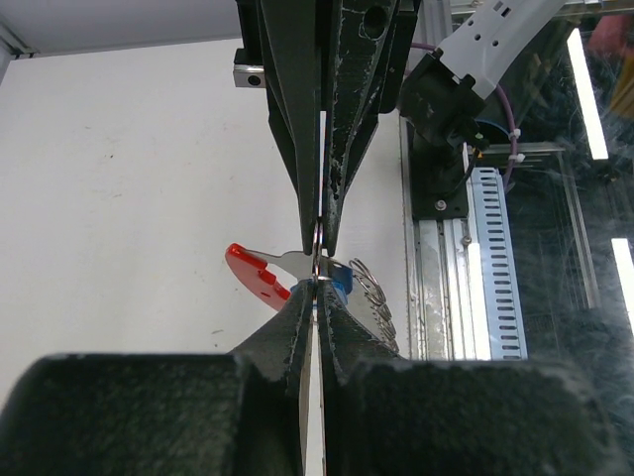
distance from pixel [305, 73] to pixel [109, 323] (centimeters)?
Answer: 49.0 centimetres
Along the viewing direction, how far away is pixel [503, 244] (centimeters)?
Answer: 47.3 centimetres
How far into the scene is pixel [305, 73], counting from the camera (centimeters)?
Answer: 12.8 centimetres
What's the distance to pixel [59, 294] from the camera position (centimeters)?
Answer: 52.9 centimetres
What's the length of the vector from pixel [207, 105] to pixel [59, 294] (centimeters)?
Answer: 34.9 centimetres
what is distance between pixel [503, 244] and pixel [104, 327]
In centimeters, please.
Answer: 51.9 centimetres
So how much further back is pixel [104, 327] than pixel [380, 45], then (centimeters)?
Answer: 37.6 centimetres
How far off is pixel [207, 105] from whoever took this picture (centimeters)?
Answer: 61.1 centimetres
